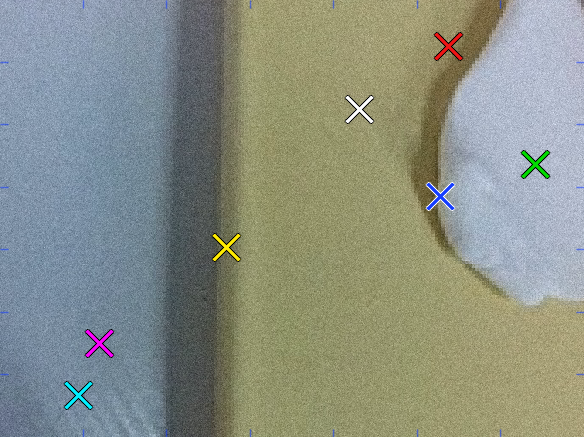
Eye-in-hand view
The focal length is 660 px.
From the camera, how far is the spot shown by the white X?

Roughly 11.7 cm from the viewpoint.

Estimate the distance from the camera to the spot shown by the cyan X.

About 9.1 cm.

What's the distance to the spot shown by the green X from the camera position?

It's roughly 13.2 cm from the lens.

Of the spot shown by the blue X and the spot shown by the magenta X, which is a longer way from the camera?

The spot shown by the blue X, by depth.

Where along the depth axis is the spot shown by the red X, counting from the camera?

Maybe 13.1 cm.

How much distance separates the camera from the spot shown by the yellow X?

It's roughly 10.3 cm from the lens.

